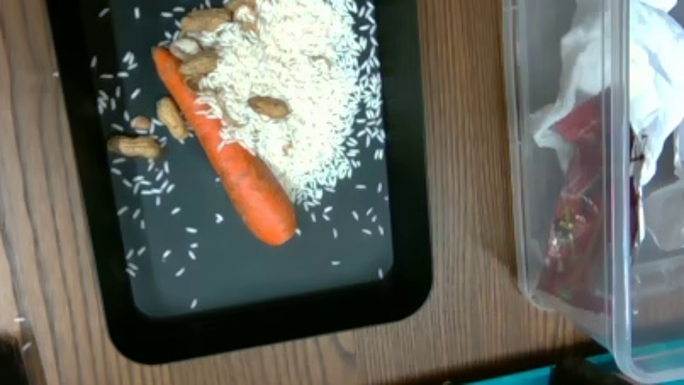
The spot at pixel (x=527, y=138) has a depth from the camera of 359 mm.
Comparing the spot at pixel (x=382, y=346) and the spot at pixel (x=202, y=68), the smaller distance from the camera belongs to the spot at pixel (x=202, y=68).
The spot at pixel (x=99, y=323) is at a depth of 321 mm.
Taking depth into account, the spot at pixel (x=527, y=138) and the spot at pixel (x=382, y=346) are 165 mm apart.
Relative to the spot at pixel (x=112, y=172), the spot at pixel (x=345, y=284) is further back by 56 mm.
From the look of it, the spot at pixel (x=141, y=102) is 299 mm from the camera.
